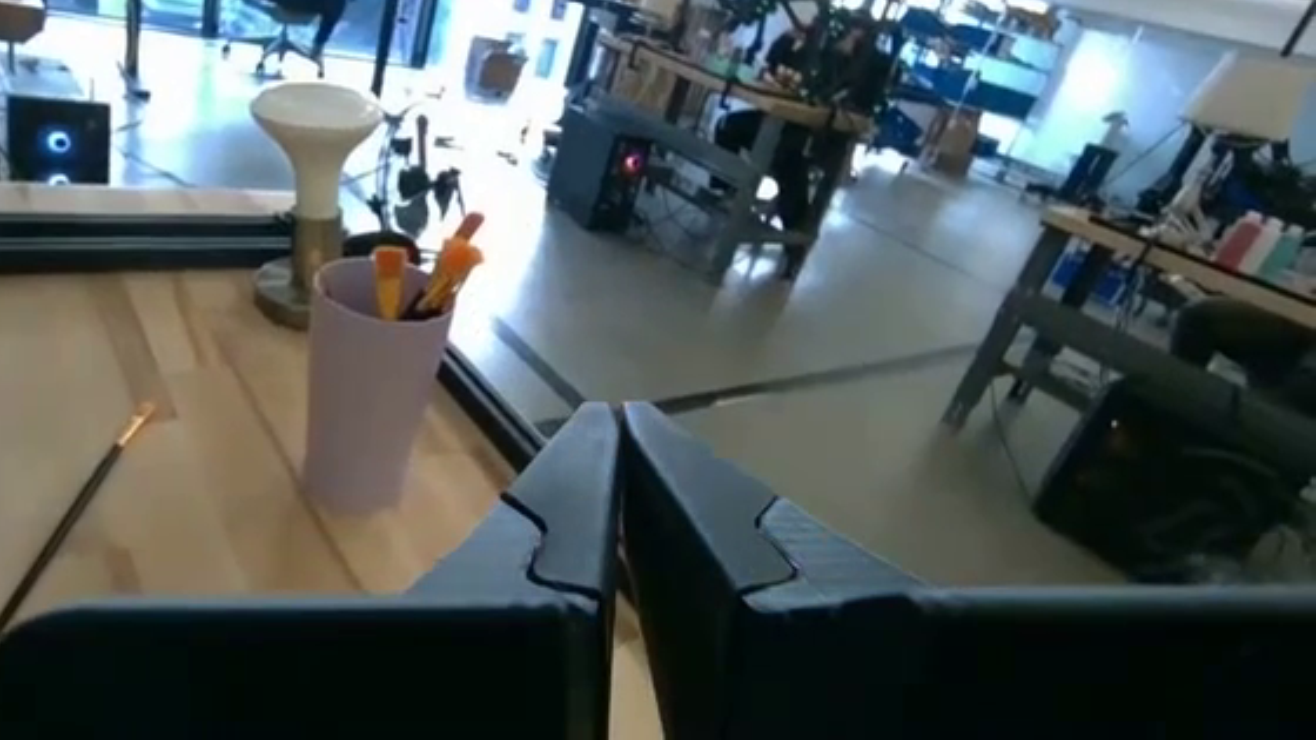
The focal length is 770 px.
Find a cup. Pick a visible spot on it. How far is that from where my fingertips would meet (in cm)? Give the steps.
Where the fingertips would meet: at (634, 439), depth ≈ 10.9 cm
Cup: at (372, 355), depth ≈ 38.9 cm
Ahead = object depth − fingertip depth = 38.9 − 10.9 = 28.0 cm
Right of the fingertips ≈ -10.6 cm
Down from the fingertips ≈ 0.5 cm
Total distance = √(ahead² + right² + down²) = √(28.0² + (-10.6)² + 0.5²) = 29.9 cm
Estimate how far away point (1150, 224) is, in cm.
238.5
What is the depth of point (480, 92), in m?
4.978
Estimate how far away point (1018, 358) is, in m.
2.915
